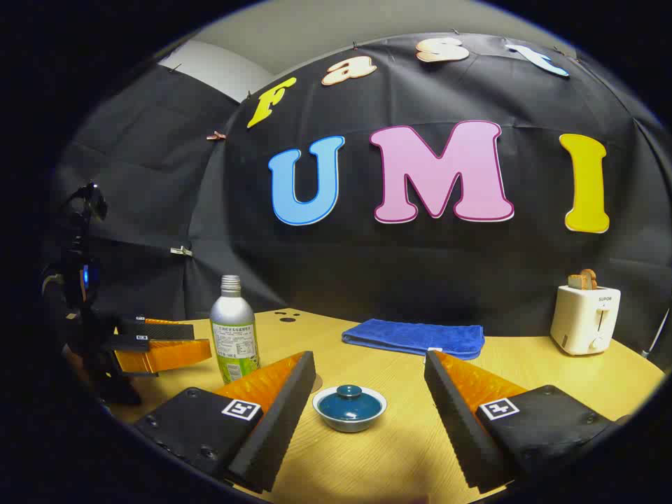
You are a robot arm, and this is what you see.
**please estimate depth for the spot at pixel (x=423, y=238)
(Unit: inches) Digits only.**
22.9

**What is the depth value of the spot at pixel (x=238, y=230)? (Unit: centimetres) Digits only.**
104.7

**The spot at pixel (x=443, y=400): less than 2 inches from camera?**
No

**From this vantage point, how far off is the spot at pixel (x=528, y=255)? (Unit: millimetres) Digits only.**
412

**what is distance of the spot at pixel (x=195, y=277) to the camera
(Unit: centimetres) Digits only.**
98.0

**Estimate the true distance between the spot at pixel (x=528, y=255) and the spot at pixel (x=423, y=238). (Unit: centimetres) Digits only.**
29.8

